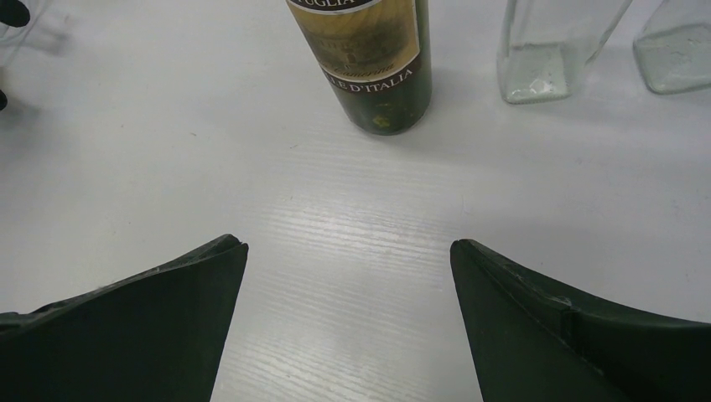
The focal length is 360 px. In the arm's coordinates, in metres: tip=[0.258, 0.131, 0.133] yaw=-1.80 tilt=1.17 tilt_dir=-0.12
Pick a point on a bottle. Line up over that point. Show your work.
Bottle: pixel (366, 35)
Going straight down, the gripper lands at: (391, 271)
Error right in the image ≈ 0.008 m (as if seen from straight overhead; perspective puts the point's pixel left of the landing spot)
Error up in the image ≈ 0.105 m
Image right, in the arm's axes = (cos(yaw), sin(yaw)) = (cos(-1.80), sin(-1.80)) = (-0.227, -0.974)
Image up, in the arm's axes = (-sin(yaw), cos(yaw)) = (0.974, -0.227)
Move = error right · image right + error up · image up = 0.008 · (-0.227, -0.974) + 0.105 · (0.974, -0.227) = (0.100, -0.032) m
New position = tip + move = (0.258, 0.131) + (0.100, -0.032) = (0.358, 0.099) m
Length of the move = √(0.100² + (-0.032)²) = 0.105 m
Lined up already (within 0.02 m)? 0.105 ≥ 0.02, so no
